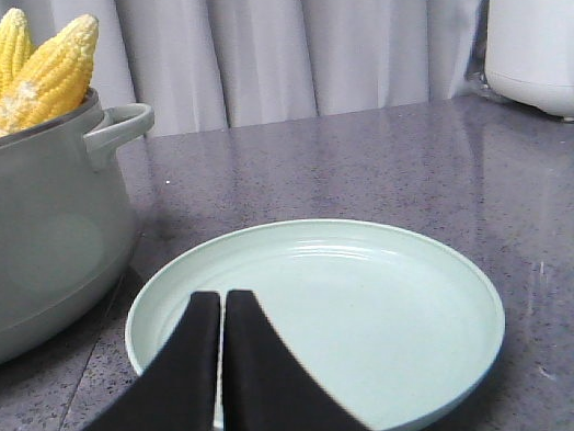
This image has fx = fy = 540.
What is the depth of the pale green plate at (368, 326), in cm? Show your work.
Real span ≈ 19.7 cm
Endpoints: (159, 272), (493, 359)
Span in pixels = sqrt((493 - 159)^2 + (359 - 272)^2) = 345 px
Distance = focal length * real span / span in pixels = 540 * 19.7 / 345 = 30.8 cm
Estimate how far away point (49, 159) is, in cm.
30.5
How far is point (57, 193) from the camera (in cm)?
31.0
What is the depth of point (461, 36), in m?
0.734
